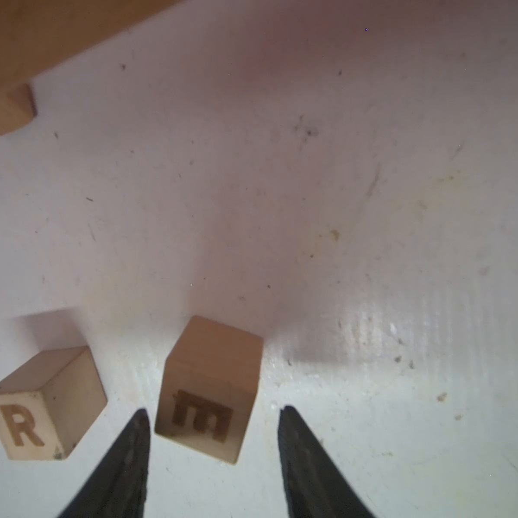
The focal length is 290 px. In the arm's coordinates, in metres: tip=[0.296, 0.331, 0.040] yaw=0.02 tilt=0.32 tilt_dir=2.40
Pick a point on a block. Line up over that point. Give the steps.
Block: pixel (213, 362)
Where the gripper would land: (221, 424)
Offset right in the image ≈ -0.005 m
Offset up in the image ≈ 0.016 m
Image right, in the arm's axes = (cos(yaw), sin(yaw)) = (cos(0.02), sin(0.02)) = (1.000, 0.020)
Image up, in the arm's axes = (-sin(yaw), cos(yaw)) = (-0.020, 1.000)
Move = offset right × image right + offset up × image up = -0.005 × (1.000, 0.020) + 0.016 × (-0.020, 1.000) = (-0.005, 0.016) m
Goal = tip + move = (0.296, 0.331) + (-0.005, 0.016) = (0.291, 0.347) m
Length of the move = √((-0.005)² + 0.016²) = 0.017 m
Lined up already (within 0.02 m)? 0.017 < 0.02, so yes
